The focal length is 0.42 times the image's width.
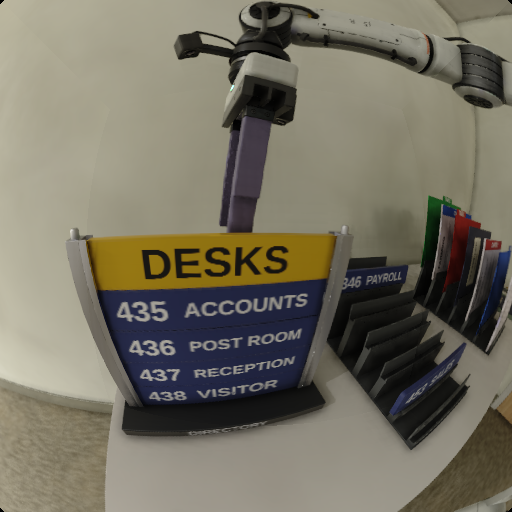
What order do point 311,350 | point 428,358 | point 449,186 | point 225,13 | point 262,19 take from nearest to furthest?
point 262,19 < point 311,350 < point 428,358 < point 225,13 < point 449,186

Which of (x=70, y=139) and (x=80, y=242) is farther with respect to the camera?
(x=70, y=139)

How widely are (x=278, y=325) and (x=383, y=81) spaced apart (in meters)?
0.887

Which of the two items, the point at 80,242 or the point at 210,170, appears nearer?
the point at 80,242

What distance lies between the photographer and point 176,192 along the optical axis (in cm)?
49.9

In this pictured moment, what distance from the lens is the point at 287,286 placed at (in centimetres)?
19.6

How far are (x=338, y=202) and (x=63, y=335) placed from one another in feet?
3.495

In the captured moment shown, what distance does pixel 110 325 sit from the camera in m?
0.161

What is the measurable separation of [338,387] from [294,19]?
497 millimetres

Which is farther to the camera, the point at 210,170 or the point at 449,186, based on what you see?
the point at 449,186

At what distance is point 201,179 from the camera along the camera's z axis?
1.656ft

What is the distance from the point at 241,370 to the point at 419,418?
0.943 ft

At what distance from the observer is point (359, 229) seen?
69.4 cm

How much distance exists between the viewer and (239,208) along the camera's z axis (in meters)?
0.197

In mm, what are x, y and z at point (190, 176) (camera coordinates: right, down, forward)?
(-162, -197, 495)

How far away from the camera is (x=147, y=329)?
0.567 feet

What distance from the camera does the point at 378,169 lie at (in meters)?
0.630

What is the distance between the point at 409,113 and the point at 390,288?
74.8 centimetres

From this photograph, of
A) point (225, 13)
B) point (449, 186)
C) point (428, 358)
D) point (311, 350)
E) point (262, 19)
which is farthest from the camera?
point (449, 186)

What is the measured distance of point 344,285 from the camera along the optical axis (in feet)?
1.155

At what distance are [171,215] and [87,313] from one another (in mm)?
405

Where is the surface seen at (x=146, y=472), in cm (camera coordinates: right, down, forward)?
(-12.3, 24.3, 13.2)

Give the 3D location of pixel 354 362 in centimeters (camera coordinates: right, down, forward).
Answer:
(17.5, 18.9, 32.5)
